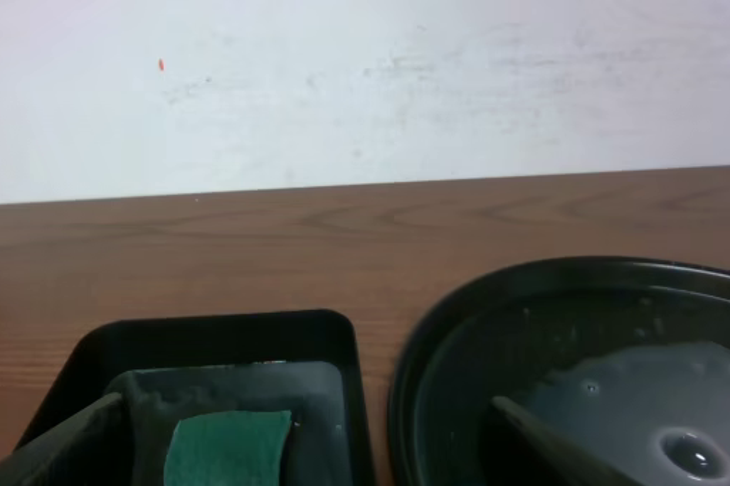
the green sponge vertical alignment error from the gripper's centerline, hand camera:
128mm down
sideways alignment to the green sponge:
42mm to the left
the green sponge forward distance from tips along the gripper's pointing direction:
94mm
